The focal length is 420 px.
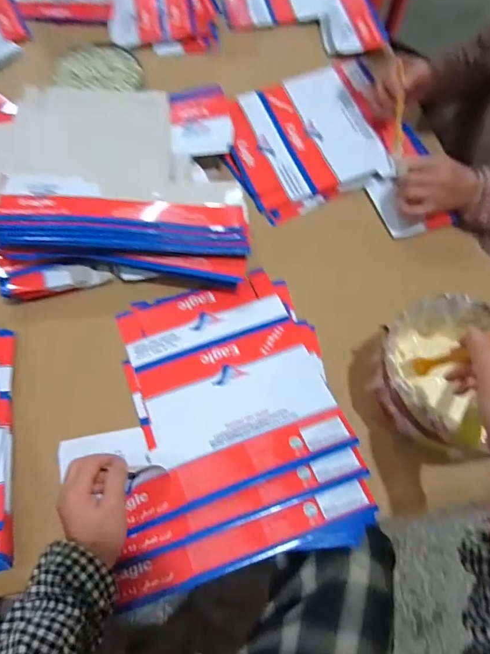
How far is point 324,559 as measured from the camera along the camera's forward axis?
1.620 feet

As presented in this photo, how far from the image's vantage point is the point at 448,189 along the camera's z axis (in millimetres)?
715

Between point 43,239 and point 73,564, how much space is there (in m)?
0.423

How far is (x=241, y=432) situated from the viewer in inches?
20.26

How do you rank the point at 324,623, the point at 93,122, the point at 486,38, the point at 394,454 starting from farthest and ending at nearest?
1. the point at 486,38
2. the point at 93,122
3. the point at 394,454
4. the point at 324,623

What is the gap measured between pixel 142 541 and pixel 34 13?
1.020 meters

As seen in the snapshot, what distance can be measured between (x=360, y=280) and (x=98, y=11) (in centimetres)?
75.3

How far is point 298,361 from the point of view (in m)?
0.584

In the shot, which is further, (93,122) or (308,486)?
(93,122)

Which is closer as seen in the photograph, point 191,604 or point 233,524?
point 233,524

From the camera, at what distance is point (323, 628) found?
452 mm

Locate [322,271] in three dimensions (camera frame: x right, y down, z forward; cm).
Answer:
(14.6, -10.2, 84.4)

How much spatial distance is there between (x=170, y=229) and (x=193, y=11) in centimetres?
54.5

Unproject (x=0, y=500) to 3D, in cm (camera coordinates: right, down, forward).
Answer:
(-28.4, 20.2, 43.8)

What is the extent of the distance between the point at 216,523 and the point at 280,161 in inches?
23.07

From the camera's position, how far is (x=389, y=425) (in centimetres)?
54.7

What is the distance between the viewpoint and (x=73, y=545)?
368mm

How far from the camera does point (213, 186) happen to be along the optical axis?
66.9cm

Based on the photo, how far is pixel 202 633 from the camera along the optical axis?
1022mm

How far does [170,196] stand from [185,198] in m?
0.022

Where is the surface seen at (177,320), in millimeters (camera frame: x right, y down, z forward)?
(-101, -6, 600)

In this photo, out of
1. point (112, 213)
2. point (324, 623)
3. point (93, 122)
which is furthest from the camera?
point (93, 122)

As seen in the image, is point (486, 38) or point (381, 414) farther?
point (486, 38)
